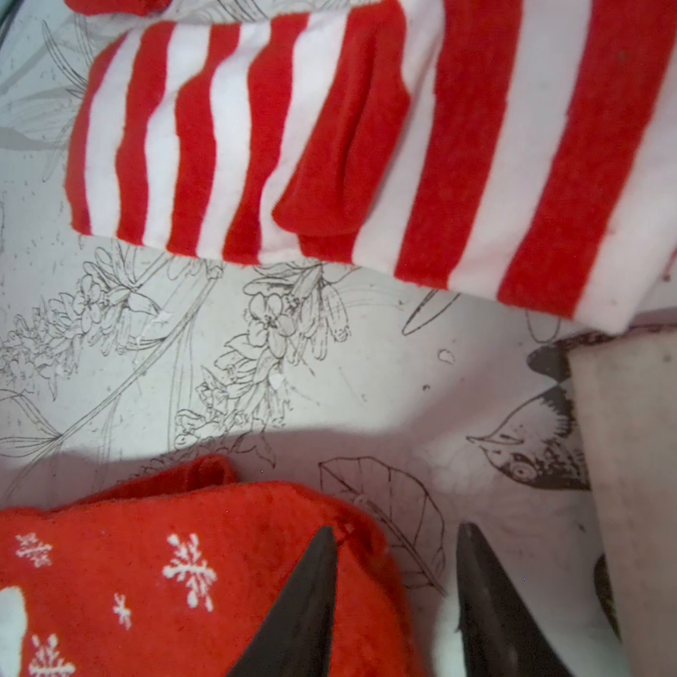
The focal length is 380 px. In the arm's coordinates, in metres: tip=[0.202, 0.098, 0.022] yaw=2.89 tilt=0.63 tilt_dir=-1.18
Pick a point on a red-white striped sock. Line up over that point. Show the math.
Red-white striped sock: pixel (497, 149)
Where the gripper would land: (420, 522)
Error right in the image ≈ 0.024 m
Error up in the image ≈ 0.090 m
Image right, in the arm's axes = (cos(yaw), sin(yaw)) = (cos(2.89), sin(2.89)) = (-0.969, 0.249)
Image up, in the arm's axes = (-sin(yaw), cos(yaw)) = (-0.249, -0.969)
Move = error right * image right + error up * image up = 0.024 * (-0.969, 0.249) + 0.090 * (-0.249, -0.969) = (-0.046, -0.081) m
Goal = tip + move = (0.202, 0.098) + (-0.046, -0.081) = (0.156, 0.017) m
Length of the move = sqrt((-0.046)^2 + (-0.081)^2) = 0.093 m
Lined up already (within 0.02 m)? 0.093 >= 0.02, so no
